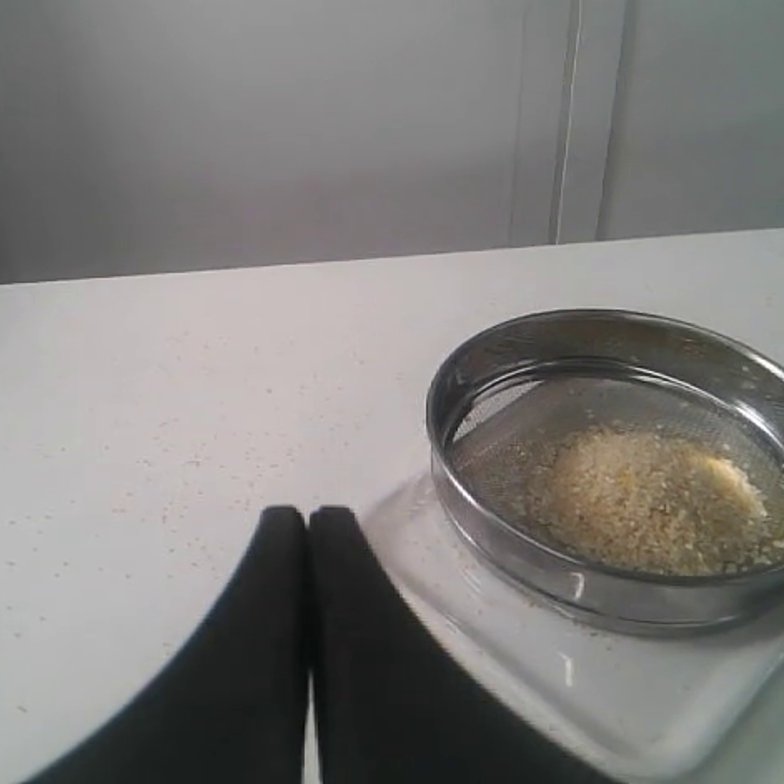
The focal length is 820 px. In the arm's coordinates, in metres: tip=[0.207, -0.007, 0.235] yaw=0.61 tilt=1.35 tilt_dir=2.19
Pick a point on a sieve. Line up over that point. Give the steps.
Sieve: at (630, 600)
Where the gripper would land: below the image
Offset right in the image ≈ 0.136 m
Offset up in the image ≈ 0.162 m
Image right, in the arm's axes = (cos(yaw), sin(yaw)) = (cos(0.61), sin(0.61)) = (0.820, 0.573)
Image up, in the arm's axes = (-sin(yaw), cos(yaw)) = (-0.573, 0.820)
Move = offset right × image right + offset up × image up = 0.136 × (0.820, 0.573) + 0.162 × (-0.573, 0.820) = (0.019, 0.211) m
New position = tip + move = (0.207, -0.007) + (0.019, 0.211) = (0.226, 0.204) m
Length of the move = √(0.019² + 0.211²) = 0.212 m
Lined up to begin with (within 0.02 m)? 0.212 ≥ 0.02, so no
